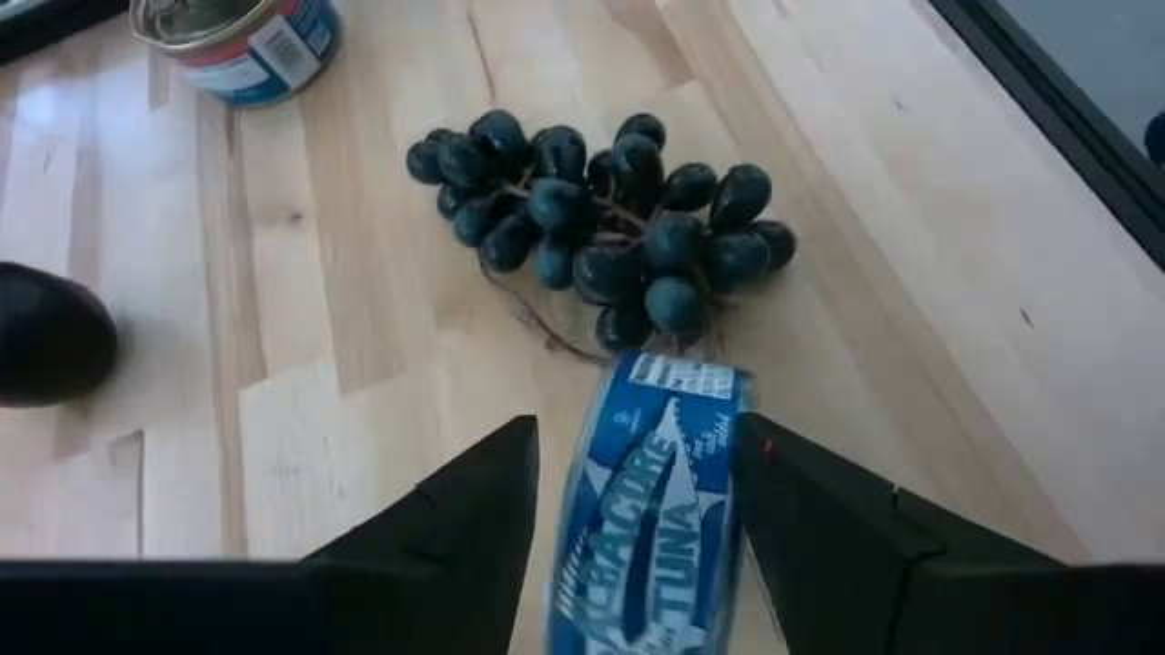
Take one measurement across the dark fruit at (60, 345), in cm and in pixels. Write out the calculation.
Physical size ≈ 5.1 cm
Opposite edges: (60, 277), (60, 403)
Apparent size = 403 - 277 = 126 px
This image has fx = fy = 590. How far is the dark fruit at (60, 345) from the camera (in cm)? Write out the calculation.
Distance from the camera = focal length · physical size / apparent size = 590 · 5.1 / 126 = 23.9 cm
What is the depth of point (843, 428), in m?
0.185
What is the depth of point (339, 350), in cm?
23.5
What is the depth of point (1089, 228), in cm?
19.1
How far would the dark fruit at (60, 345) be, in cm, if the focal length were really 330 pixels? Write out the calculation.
Distance from the camera = focal length · physical size / apparent size = 330 · 5.1 / 126 = 13.4 cm
